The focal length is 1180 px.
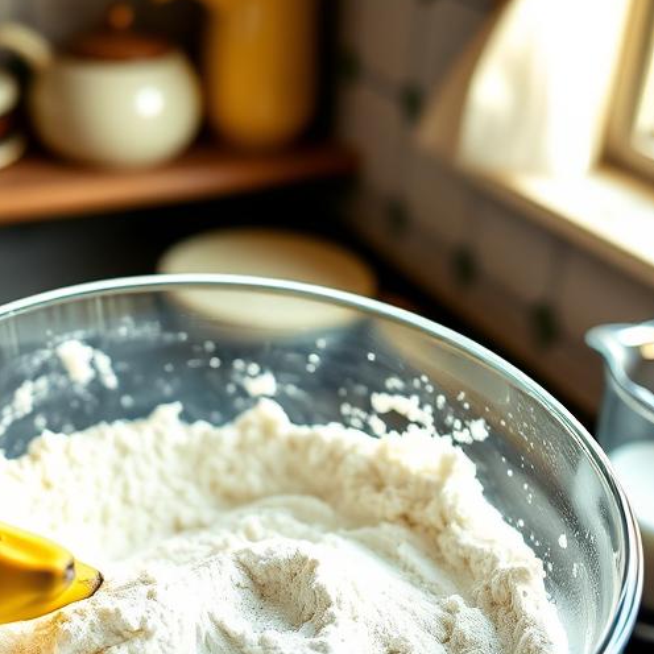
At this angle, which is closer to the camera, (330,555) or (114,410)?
(330,555)

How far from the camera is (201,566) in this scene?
689mm

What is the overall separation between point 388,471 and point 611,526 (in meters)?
0.18

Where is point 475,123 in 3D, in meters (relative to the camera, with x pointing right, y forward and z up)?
(0.14, 1.18, 0.19)

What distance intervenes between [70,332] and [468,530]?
318mm

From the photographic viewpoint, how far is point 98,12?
62.1 inches

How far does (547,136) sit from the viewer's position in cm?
119

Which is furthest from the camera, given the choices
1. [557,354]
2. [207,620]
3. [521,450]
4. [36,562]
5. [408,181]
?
[408,181]

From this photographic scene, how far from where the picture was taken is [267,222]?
170cm

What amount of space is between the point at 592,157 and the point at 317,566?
71cm

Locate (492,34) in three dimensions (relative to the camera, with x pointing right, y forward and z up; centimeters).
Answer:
(15, 114, 27)

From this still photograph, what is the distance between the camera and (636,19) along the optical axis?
120 centimetres

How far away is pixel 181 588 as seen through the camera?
0.65 meters

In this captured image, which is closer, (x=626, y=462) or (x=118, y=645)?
(x=118, y=645)

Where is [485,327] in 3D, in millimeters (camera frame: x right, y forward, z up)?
(174, 1336, -3)

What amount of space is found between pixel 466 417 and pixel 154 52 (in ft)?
2.59

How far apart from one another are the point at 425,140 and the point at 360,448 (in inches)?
20.8

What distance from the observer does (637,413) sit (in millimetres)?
899

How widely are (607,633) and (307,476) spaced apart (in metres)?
0.31

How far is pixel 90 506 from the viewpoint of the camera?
0.78 m

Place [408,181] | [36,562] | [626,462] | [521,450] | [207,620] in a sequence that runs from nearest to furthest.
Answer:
[36,562], [207,620], [521,450], [626,462], [408,181]

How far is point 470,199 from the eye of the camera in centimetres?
135

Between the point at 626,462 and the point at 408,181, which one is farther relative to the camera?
the point at 408,181
